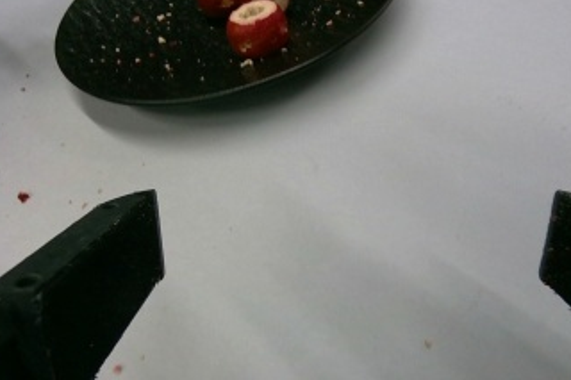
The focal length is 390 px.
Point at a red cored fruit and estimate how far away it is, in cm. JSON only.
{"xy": [256, 24], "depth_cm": 18.4}
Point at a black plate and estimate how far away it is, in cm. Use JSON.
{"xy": [143, 54], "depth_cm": 22.0}
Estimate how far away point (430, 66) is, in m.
0.192
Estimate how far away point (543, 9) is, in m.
0.204
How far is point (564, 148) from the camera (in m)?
0.151
